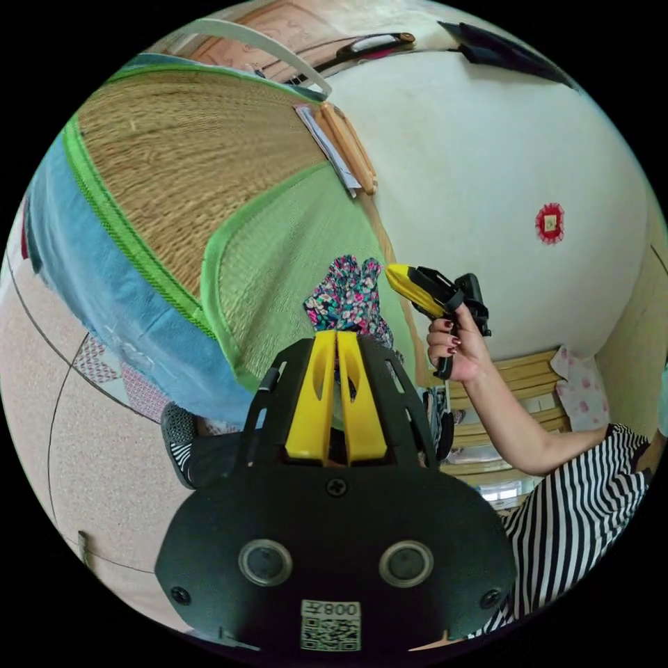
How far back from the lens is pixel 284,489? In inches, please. 1.8 in.
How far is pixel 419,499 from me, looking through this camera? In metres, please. 0.043 m.
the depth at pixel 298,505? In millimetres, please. 42 mm.
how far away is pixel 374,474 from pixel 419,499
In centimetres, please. 1.6 cm.
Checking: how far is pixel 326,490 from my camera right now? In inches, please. 1.8 in.
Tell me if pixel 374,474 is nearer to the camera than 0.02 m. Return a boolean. False
